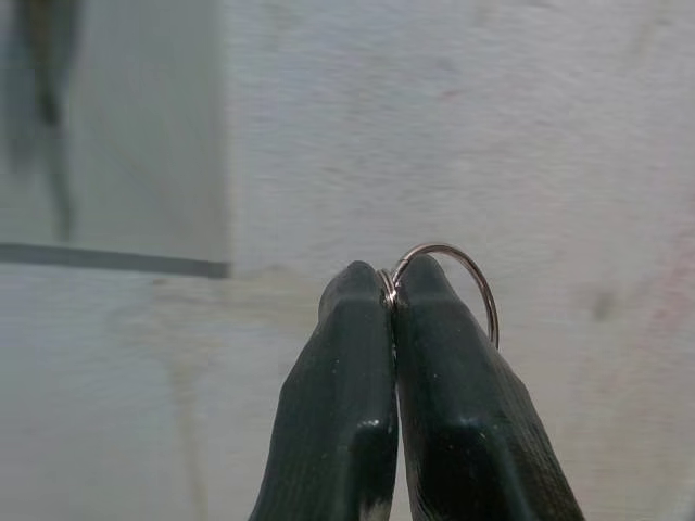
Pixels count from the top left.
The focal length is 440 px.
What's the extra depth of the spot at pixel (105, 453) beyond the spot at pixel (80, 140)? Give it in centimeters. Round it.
Roughly 8cm
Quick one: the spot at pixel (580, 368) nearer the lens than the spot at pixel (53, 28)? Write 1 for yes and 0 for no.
0
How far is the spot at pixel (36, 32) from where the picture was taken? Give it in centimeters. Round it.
Roughly 16cm
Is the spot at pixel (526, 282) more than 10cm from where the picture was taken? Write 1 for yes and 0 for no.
1
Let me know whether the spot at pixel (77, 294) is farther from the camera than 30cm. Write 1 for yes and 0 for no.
0
